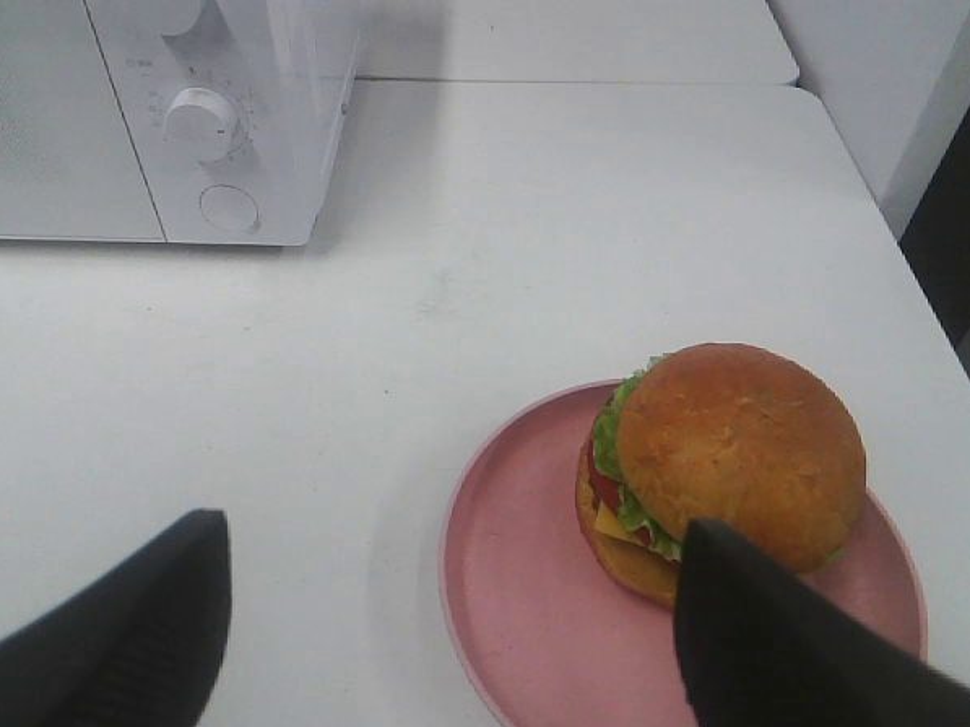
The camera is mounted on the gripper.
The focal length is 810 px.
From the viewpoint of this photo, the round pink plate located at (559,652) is 35.5 centimeters away.
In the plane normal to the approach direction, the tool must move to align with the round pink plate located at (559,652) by 4.6 centimeters to the right and 17.3 centimeters down.
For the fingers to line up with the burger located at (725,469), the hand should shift 10.4 centimeters to the right.
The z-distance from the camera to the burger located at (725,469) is 31.0 centimeters.
